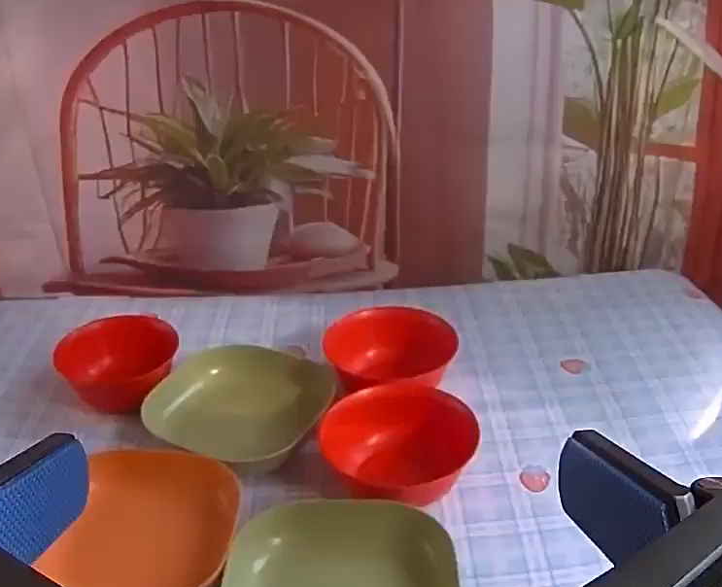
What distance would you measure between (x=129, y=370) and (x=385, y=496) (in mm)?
304

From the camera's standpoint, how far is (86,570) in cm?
46.1

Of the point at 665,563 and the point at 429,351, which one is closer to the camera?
the point at 665,563

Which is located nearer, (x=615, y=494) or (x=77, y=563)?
(x=615, y=494)

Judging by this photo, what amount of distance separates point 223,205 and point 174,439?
0.375 m

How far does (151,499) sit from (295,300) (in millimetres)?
331

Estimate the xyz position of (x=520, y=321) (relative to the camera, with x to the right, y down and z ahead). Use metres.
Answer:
(0.165, 0.029, 0.744)

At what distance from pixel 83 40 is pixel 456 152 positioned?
0.466 metres

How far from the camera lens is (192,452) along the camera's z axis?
0.530 meters

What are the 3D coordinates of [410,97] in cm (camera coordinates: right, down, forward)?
(5.9, -22.8, 83.0)

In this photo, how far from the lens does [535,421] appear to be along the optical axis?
1.984 ft

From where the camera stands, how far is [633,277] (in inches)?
32.19

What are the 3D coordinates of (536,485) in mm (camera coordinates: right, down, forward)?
(136, 148, 537)

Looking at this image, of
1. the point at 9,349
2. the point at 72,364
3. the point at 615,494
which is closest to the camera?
the point at 615,494

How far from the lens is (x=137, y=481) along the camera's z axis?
52.9 cm

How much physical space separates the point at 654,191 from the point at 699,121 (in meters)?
0.111

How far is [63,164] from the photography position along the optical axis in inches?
33.05

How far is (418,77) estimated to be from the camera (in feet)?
2.681

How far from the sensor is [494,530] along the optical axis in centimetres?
50.0

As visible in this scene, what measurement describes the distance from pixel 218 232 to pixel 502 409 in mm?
443

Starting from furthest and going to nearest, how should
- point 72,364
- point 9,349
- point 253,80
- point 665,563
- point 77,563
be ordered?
point 253,80 > point 9,349 > point 72,364 > point 77,563 > point 665,563

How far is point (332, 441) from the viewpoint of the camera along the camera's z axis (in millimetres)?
541

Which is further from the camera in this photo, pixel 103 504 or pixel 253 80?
pixel 253 80
